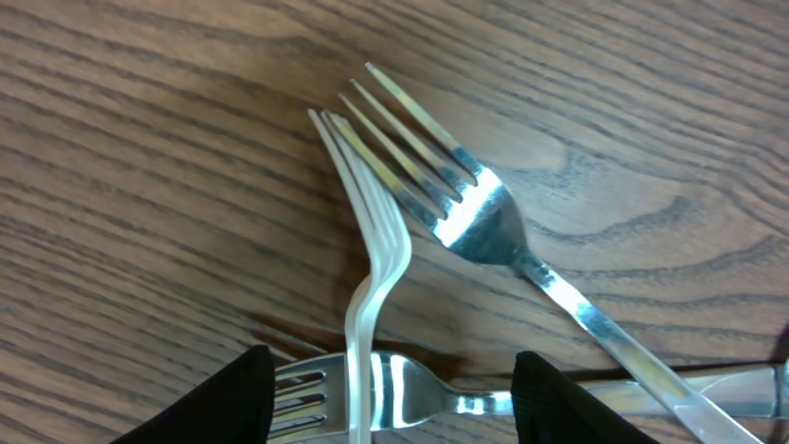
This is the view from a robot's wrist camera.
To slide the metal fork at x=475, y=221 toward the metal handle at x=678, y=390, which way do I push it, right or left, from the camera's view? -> right
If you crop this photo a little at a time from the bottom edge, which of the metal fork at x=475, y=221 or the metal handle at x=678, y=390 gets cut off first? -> the metal handle
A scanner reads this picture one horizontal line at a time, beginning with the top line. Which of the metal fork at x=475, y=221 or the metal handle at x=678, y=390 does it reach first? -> the metal fork
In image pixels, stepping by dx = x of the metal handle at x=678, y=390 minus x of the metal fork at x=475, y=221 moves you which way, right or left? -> right
